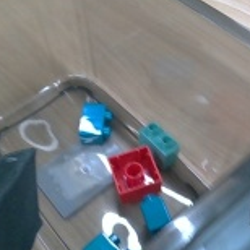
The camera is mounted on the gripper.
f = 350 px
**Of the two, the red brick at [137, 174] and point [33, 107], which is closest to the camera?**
The red brick at [137, 174].

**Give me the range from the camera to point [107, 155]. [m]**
About 0.291 m.

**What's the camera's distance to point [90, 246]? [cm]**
About 23.1 cm.

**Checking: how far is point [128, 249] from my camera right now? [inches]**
About 9.6 in.

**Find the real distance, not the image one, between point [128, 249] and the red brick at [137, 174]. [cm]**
About 5.4 cm.

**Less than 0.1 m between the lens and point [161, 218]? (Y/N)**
N.

